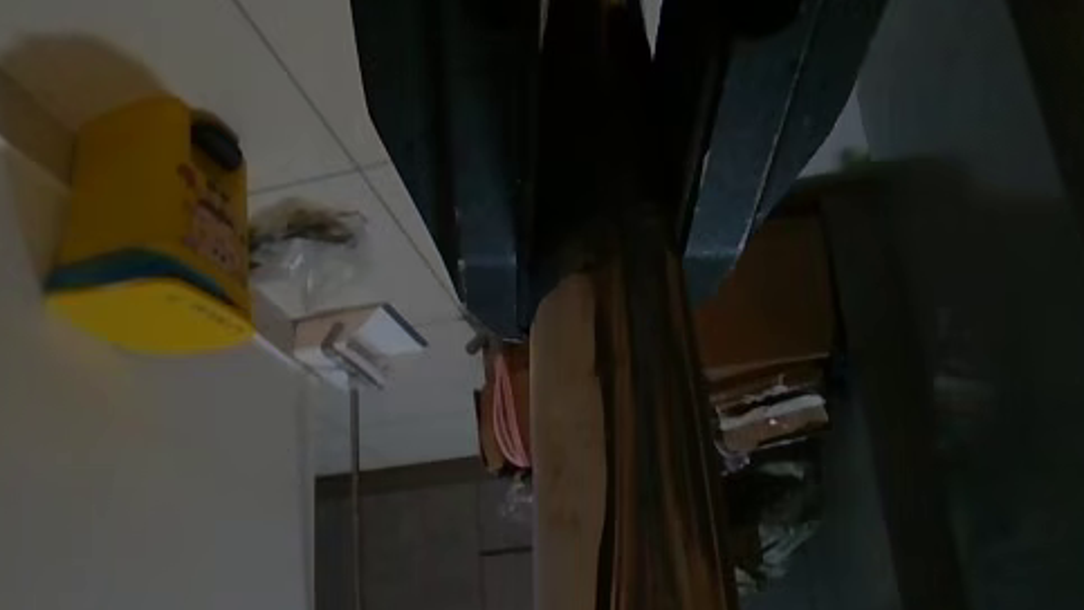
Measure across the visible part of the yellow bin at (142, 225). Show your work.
Physical size ≈ 19.4 cm
Edges: (67, 229), (244, 221)
Size in the image = √((244 − 67)² + (229 − 221)²) = 177 px
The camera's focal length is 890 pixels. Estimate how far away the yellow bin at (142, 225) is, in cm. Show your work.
Depth = focal length × physical size ÷ size in the image = 890 × 19.4 ÷ 177 = 97.5 cm
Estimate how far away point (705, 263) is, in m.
0.077
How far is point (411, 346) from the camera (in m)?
1.634
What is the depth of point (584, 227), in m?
0.077
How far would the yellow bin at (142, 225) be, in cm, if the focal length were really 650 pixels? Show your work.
Depth = focal length × physical size ÷ size in the image = 650 × 19.4 ÷ 177 = 71.2 cm
